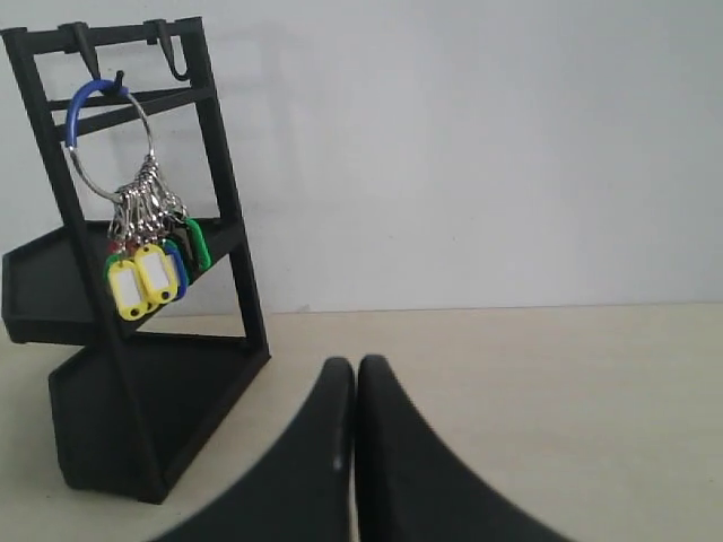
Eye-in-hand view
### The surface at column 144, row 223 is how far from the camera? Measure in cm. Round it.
44 cm

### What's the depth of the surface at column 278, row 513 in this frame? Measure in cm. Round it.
6 cm

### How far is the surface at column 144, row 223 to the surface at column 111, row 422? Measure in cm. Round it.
26 cm

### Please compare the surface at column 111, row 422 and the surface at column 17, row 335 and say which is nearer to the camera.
the surface at column 17, row 335

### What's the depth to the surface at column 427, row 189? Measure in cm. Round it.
68 cm

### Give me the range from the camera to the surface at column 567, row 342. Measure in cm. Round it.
64 cm

